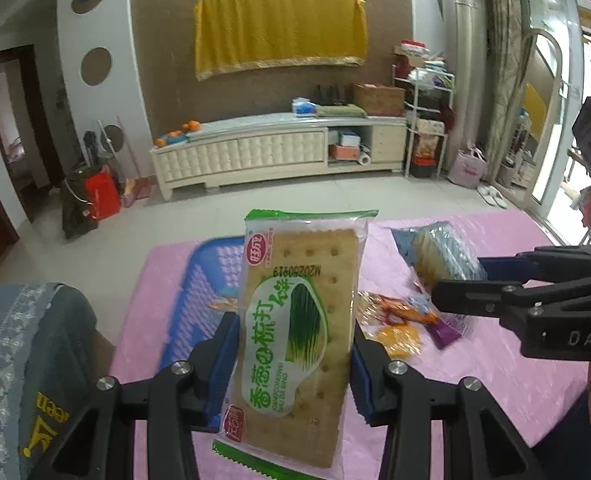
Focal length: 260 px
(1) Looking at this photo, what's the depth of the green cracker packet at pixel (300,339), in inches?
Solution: 3.5 inches from the camera.
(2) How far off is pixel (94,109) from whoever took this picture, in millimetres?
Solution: The camera is 1161 millimetres from pixel (94,109).
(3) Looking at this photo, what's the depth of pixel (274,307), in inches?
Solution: About 3.7 inches.
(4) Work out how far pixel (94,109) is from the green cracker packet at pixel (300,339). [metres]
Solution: Just about 1.905 metres.
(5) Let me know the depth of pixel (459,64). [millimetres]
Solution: Close to 1051 millimetres.
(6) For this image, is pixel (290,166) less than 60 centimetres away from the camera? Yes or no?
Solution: no
